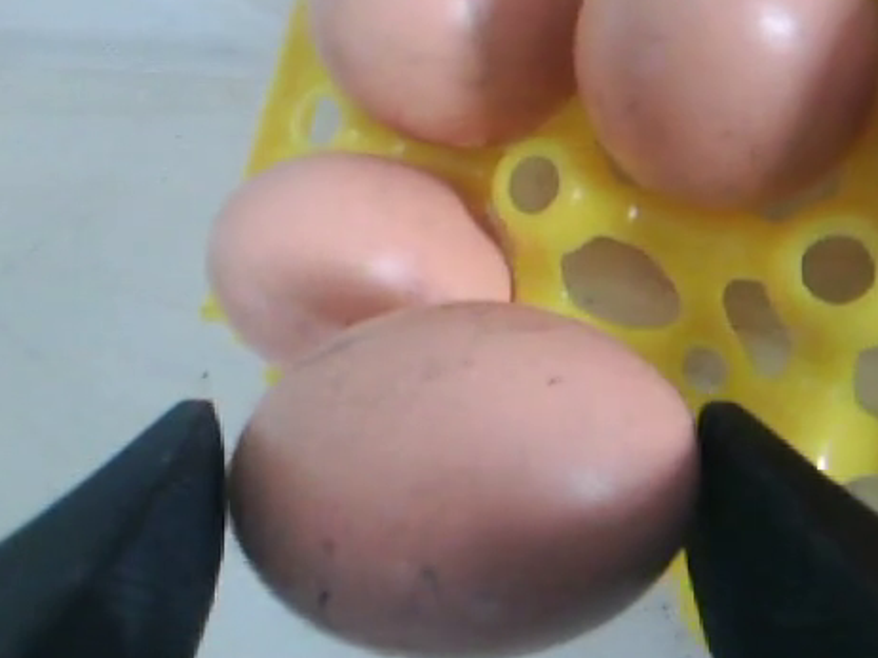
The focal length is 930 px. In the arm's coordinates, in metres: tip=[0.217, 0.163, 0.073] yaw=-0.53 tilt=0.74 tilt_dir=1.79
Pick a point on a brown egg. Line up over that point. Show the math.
Brown egg: pixel (464, 449)
Going straight down, the gripper lands at: (460, 466)
Offset right in the picture: about 0.014 m
Offset up in the picture: about 0.004 m
Picture right, in the arm's axes = (cos(yaw), sin(yaw)) = (cos(-0.53), sin(-0.53)) = (0.863, -0.506)
Picture up, in the arm's axes = (-sin(yaw), cos(yaw)) = (0.506, 0.863)
Move = offset right * picture right + offset up * picture up = 0.014 * (0.863, -0.506) + 0.004 * (0.506, 0.863) = (0.014, -0.004) m
Target = tip + move = (0.217, 0.163) + (0.014, -0.004) = (0.231, 0.159) m
Distance to move = sqrt(0.014^2 + (-0.004)^2) = 0.015 m
Lined up before moving (within 0.02 m)? 0.015 < 0.02, so yes
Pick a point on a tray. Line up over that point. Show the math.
Tray: pixel (715, 278)
Going straight down, the gripper lands at: (460, 466)
Offset right in the picture: about 0.024 m
Offset up in the picture: about 0.027 m
Picture right, in the arm's axes = (cos(yaw), sin(yaw)) = (cos(-0.53), sin(-0.53)) = (0.863, -0.506)
Picture up, in the arm's axes = (-sin(yaw), cos(yaw)) = (0.506, 0.863)
Move = offset right * picture right + offset up * picture up = 0.024 * (0.863, -0.506) + 0.027 * (0.506, 0.863) = (0.034, 0.011) m
Target = tip + move = (0.217, 0.163) + (0.034, 0.011) = (0.251, 0.174) m
Distance to move = sqrt(0.034^2 + 0.011^2) = 0.036 m
Lined up before moving (within 0.02 m)? 0.036 >= 0.02, so no
